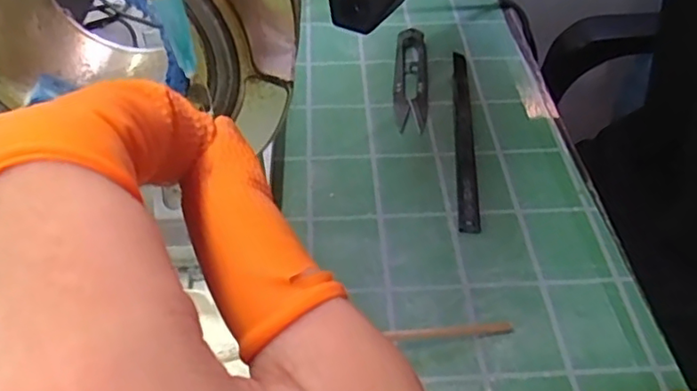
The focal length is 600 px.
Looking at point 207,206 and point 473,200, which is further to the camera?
point 473,200

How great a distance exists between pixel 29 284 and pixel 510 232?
0.284 metres

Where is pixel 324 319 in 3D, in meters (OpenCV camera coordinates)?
(-0.004, 0.021, 0.102)

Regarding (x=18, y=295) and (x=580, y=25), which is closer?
(x=18, y=295)

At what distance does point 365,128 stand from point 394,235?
0.286 ft

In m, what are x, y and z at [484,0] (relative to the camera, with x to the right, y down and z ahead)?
(0.107, -0.154, 0.474)

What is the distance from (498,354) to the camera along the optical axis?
0.896 ft

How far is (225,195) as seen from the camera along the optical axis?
0.376 feet

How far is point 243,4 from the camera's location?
0.188m

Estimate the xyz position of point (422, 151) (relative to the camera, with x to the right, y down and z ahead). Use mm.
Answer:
(45, -27, 364)

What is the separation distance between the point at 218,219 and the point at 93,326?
50mm

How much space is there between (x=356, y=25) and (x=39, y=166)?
20.2cm

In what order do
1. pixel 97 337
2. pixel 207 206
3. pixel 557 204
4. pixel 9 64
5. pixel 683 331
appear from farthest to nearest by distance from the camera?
pixel 683 331, pixel 557 204, pixel 9 64, pixel 207 206, pixel 97 337

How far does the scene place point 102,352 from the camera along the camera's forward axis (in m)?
0.061

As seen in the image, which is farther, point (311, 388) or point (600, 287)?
point (600, 287)

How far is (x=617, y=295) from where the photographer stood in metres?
0.295

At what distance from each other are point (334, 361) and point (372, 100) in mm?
314

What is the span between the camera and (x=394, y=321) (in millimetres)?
283

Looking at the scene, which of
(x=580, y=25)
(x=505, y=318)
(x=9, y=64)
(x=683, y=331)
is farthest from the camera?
(x=580, y=25)

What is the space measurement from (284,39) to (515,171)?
19.8cm

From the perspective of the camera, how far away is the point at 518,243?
1.039 feet

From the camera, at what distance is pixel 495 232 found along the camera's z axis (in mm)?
322

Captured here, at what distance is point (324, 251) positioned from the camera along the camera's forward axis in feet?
1.027
